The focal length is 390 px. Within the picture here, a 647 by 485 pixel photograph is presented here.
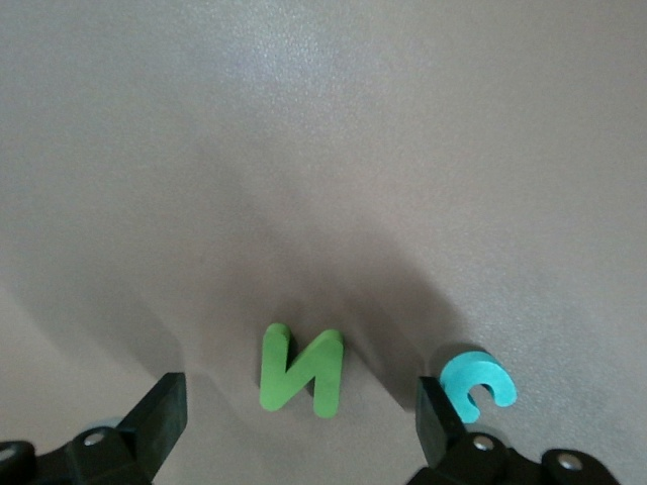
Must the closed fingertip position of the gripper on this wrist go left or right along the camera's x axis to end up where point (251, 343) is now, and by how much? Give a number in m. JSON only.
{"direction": "left", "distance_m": 0.019}

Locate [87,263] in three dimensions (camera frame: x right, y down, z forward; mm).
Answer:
(-94, 6, 152)

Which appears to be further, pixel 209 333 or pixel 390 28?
pixel 209 333

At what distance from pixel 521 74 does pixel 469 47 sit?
19 millimetres

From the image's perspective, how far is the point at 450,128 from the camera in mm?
134

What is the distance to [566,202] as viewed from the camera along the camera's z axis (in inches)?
5.31

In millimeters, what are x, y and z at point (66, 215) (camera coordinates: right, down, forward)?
(-101, -12, 150)

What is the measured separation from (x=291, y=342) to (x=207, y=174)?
70 millimetres

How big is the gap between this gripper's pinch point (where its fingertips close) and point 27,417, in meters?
0.12

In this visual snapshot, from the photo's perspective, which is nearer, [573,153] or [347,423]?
[573,153]

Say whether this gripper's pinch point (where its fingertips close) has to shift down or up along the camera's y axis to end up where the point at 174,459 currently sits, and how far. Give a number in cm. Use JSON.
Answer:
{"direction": "down", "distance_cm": 2.7}

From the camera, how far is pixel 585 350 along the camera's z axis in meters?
0.14

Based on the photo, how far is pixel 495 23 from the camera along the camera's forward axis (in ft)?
0.42

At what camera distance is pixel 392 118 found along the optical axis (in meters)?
0.14

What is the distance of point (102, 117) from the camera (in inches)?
5.65

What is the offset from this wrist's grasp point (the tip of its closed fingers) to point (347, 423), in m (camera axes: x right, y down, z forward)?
(0.018, 0.008, -0.010)

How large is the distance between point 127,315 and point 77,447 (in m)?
0.06

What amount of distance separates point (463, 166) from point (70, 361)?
0.17m

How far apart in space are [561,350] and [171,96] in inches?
6.67

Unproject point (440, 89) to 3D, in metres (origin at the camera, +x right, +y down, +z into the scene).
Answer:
(0.039, -0.054, 0.133)

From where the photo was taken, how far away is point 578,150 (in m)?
0.13

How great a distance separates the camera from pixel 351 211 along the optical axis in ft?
0.46

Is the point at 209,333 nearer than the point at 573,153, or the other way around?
the point at 573,153

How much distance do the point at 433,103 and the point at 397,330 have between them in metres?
0.08

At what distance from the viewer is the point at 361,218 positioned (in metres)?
0.14
